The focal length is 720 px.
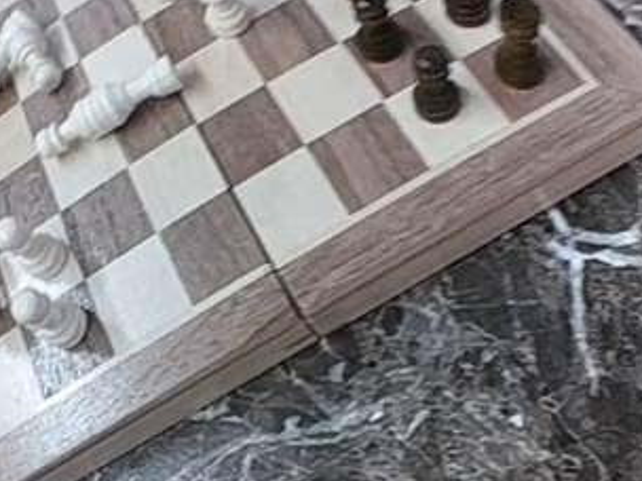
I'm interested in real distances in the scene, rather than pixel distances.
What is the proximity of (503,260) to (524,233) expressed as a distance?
0.041ft

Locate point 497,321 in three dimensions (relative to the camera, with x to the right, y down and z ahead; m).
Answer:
(0.057, 0.026, 0.229)

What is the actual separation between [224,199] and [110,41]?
0.311 ft

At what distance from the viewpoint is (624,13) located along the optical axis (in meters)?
0.27

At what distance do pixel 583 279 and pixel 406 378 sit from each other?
0.221ft

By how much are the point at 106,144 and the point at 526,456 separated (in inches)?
7.12

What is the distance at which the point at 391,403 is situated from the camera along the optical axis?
0.739ft

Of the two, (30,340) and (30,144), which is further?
(30,144)

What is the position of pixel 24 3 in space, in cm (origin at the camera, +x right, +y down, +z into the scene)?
(-13.4, -11.1, 30.1)

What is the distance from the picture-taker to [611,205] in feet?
0.77

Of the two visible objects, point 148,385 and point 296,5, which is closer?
point 148,385

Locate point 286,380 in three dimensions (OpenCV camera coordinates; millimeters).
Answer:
(-12, 46, 235)

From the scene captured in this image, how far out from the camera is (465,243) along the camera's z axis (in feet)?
0.75

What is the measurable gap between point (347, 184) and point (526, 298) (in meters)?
0.07

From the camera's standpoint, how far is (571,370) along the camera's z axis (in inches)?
8.57

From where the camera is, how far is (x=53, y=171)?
0.26 meters

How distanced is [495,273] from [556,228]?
27 mm

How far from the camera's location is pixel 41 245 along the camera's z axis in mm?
232

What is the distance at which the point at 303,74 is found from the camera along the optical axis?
0.25 meters

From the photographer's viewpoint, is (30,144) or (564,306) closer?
(564,306)

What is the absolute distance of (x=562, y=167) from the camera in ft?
0.71
